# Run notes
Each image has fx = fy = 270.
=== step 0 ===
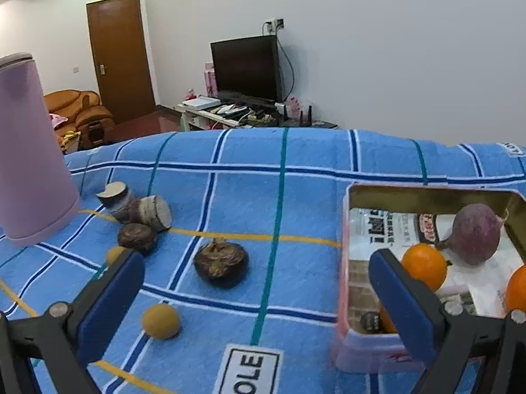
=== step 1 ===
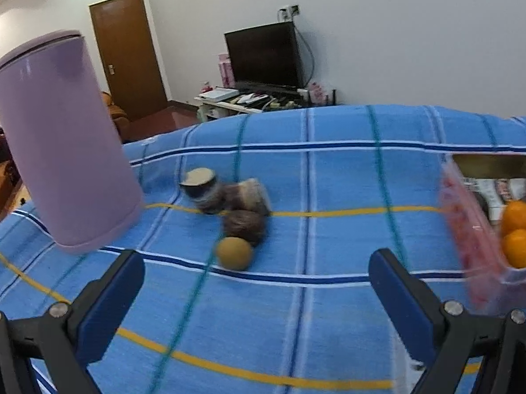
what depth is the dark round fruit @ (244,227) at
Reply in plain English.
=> The dark round fruit @ (244,227) sits about 22.1 cm away.
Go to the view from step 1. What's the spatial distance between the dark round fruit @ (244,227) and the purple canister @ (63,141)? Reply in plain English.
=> About 19.1 cm, straight-line.
